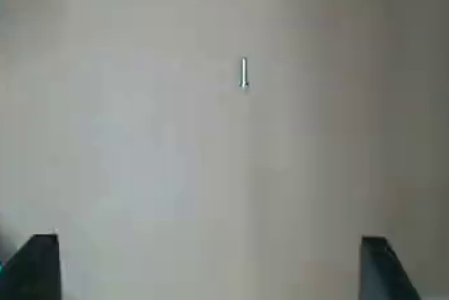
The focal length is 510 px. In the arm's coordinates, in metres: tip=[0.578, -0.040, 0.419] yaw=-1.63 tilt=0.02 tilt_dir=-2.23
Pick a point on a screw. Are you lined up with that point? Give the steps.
Screw: at (244, 74)
Where the gripper would land: (234, 72)
Error right in the picture ≈ 0.012 m
Error up in the picture ≈ -0.001 m
Picture right, in the arm's axes = (cos(yaw), sin(yaw)) = (cos(-1.63), sin(-1.63)) = (-0.059, -0.998)
Picture up, in the arm's axes = (-sin(yaw), cos(yaw)) = (0.998, -0.059)
Move = error right * picture right + error up * picture up = 0.012 * (-0.059, -0.998) + (-0.001) * (0.998, -0.059) = (-0.002, -0.012) m
Target = tip + move = (0.578, -0.040) + (-0.002, -0.012) = (0.576, -0.052) m
Distance to move = sqrt((-0.002)^2 + (-0.012)^2) = 0.012 m
Lined up (within 0.02 m)? 0.012 < 0.02, so yes
